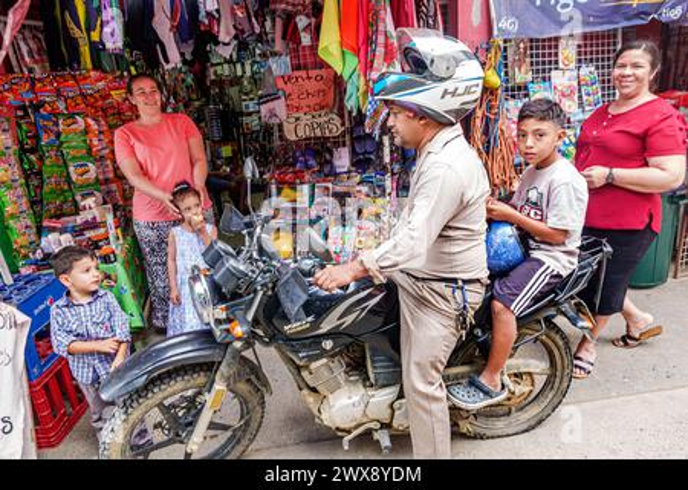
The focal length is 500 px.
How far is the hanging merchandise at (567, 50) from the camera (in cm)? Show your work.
Endpoints: (568, 35), (566, 69)
True size ≈ 29.0 cm
Apparent size = √((568 − 566)² + (69 − 35)²) = 34 px
Distance = focal length × true size / apparent size = 500 × 29.0 / 34 = 426.5 cm
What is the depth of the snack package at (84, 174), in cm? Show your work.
Endpoints: (68, 171), (96, 171)
True size ≈ 23.8 cm
Apparent size = 96 − 68 = 28 px
Distance = focal length × true size / apparent size = 500 × 23.8 / 28 = 425.0 cm
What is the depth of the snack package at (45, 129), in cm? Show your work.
Endpoints: (45, 113), (51, 145)
True size ≈ 27.0 cm
Apparent size = √((51 − 45)² + (145 − 113)²) = 33 px
Distance = focal length × true size / apparent size = 500 × 27.0 / 33 = 409.1 cm
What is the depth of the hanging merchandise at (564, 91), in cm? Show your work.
Endpoints: (564, 69), (568, 114)
True size ≈ 38.8 cm
Apparent size = √((568 − 564)² + (114 − 69)²) = 45 px
Distance = focal length × true size / apparent size = 500 × 38.8 / 45 = 431.1 cm
